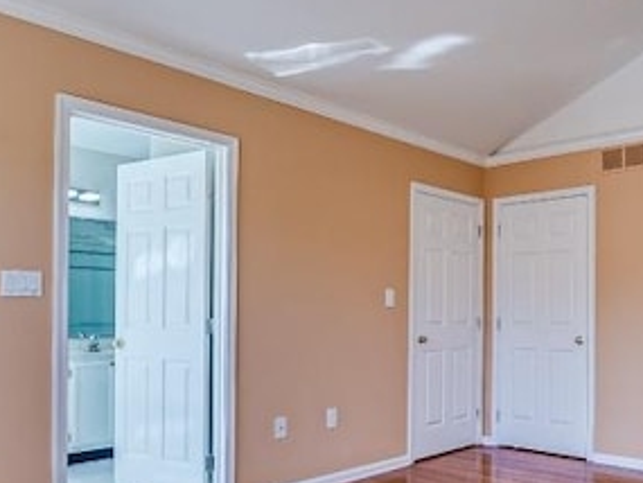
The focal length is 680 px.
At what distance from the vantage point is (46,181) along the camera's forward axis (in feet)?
11.3

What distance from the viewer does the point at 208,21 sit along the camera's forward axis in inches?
145

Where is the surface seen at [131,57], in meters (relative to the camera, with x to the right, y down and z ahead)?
(-0.91, -0.91, 3.78)

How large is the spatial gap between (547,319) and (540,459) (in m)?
1.10

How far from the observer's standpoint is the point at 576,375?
16.3ft

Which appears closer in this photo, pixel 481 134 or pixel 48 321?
pixel 48 321

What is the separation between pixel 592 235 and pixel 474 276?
1067mm

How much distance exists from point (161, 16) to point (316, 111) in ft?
4.09

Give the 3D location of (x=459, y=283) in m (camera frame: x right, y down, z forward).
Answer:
(1.14, 0.34, 5.49)

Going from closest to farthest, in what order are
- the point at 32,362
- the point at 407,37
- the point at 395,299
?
the point at 32,362 → the point at 407,37 → the point at 395,299

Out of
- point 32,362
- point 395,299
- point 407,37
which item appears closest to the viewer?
point 32,362

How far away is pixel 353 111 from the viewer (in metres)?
4.77

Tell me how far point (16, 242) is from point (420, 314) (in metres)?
2.82

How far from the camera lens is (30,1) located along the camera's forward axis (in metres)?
3.41

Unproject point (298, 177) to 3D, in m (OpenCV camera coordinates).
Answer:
(-0.11, -0.39, 4.46)

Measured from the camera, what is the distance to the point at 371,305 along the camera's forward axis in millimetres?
4814

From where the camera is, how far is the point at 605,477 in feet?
14.3

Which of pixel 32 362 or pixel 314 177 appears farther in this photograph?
pixel 314 177

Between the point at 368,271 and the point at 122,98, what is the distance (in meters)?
1.93

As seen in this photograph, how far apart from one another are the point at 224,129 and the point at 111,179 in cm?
245

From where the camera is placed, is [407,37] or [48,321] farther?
[407,37]

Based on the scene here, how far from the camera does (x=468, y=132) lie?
210 inches

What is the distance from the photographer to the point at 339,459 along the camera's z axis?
177 inches
